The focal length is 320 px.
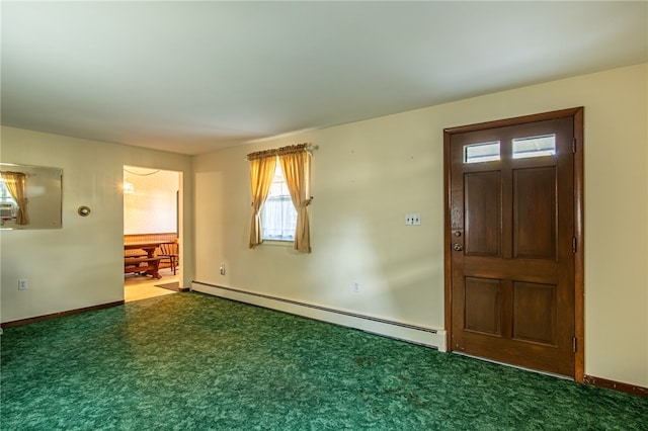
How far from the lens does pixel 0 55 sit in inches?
84.3

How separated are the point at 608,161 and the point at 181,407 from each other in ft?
11.6

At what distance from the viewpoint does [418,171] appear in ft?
10.9

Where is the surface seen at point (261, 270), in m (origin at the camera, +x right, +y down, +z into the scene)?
(-0.91, 0.81, 4.74)

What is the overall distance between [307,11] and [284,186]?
9.57 feet

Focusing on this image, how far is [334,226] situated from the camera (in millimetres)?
3947

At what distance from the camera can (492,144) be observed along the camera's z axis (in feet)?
9.63

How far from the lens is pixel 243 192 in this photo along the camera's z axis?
4.97 m

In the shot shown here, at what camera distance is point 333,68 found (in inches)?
95.3

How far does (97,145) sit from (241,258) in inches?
103

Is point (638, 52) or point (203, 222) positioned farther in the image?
point (203, 222)

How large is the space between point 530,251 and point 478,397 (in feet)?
4.15

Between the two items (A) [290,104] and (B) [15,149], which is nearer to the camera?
(A) [290,104]

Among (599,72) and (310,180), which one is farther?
(310,180)

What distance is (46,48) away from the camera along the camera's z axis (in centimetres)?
208

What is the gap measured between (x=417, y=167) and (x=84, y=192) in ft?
14.7

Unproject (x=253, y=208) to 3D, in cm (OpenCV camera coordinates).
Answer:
(-103, -10, 474)

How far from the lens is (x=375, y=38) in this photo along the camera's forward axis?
203cm

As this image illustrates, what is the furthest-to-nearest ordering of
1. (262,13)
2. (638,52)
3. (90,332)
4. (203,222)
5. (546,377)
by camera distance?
(203,222) > (90,332) > (546,377) > (638,52) > (262,13)

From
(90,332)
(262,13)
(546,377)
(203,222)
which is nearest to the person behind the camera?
(262,13)

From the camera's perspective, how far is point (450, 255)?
3.13m

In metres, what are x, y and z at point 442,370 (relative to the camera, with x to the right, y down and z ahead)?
(0.99, 1.30, 2.71)

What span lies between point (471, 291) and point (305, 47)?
2.53 meters
